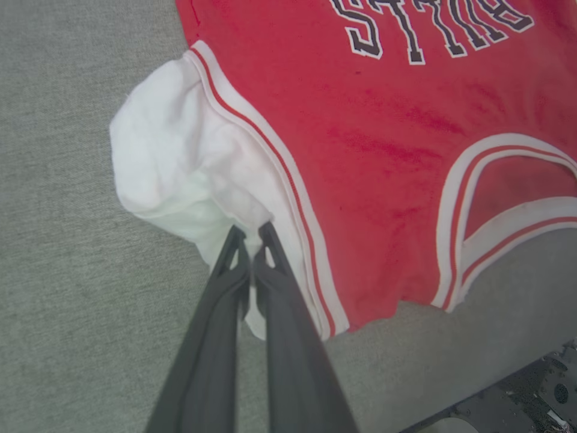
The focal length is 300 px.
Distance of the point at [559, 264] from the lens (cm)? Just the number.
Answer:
20.2
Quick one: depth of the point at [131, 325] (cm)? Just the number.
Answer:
13.2
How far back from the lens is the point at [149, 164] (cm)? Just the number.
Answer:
12.8
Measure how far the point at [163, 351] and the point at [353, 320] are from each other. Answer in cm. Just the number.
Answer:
9.2
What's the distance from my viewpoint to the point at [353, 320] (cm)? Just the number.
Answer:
15.0
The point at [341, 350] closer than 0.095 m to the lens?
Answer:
No.
